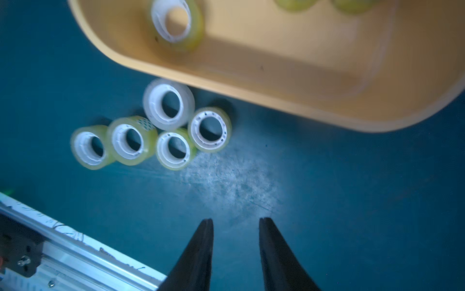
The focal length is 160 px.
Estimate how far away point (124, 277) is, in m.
0.233
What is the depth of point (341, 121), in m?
0.107
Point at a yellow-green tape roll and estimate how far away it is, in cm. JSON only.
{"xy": [173, 163], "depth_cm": 17.9}
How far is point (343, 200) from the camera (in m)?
0.180
